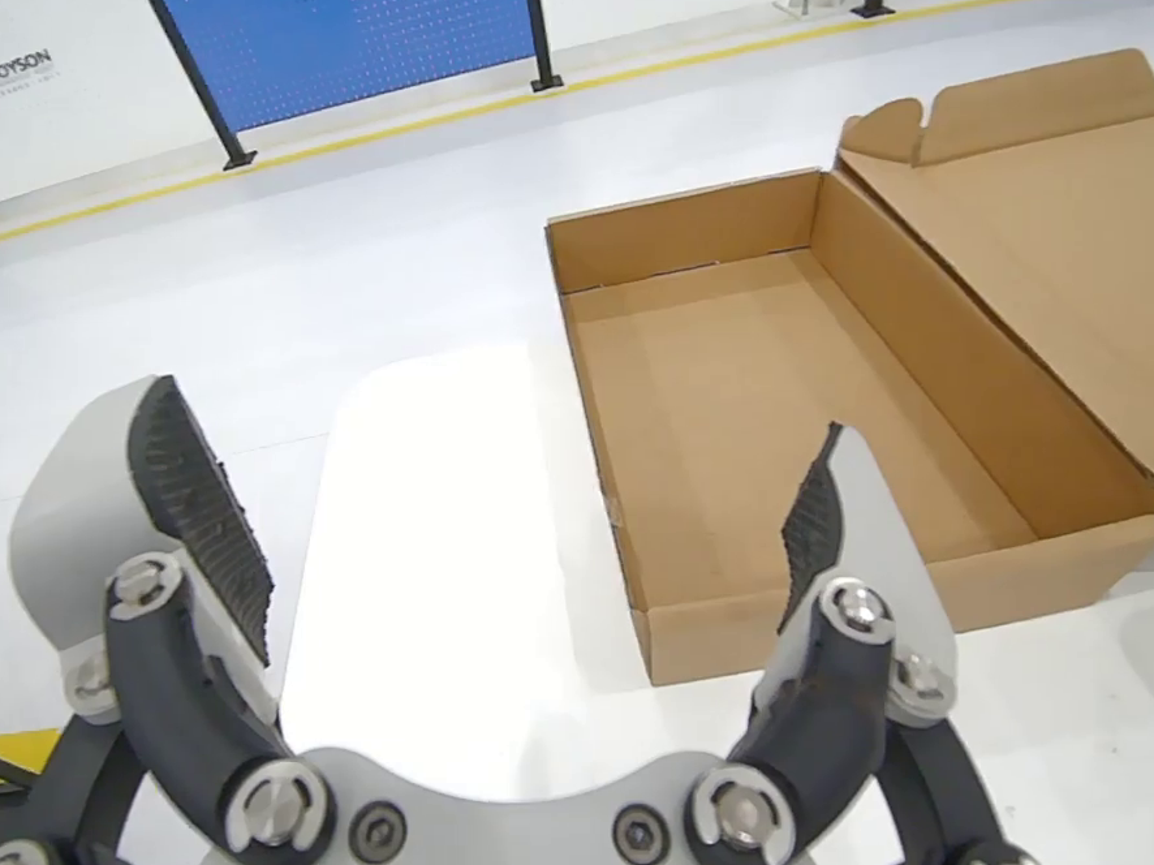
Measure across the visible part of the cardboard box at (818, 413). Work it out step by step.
Real size ≈ 22.4 cm
Edge pixels: (598, 459), (1041, 367)
Size in pixels = sqrt((1041 - 598)^2 + (459 - 367)^2) = 452 px
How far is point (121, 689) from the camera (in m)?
0.07
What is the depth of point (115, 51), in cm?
240.3
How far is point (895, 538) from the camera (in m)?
0.09
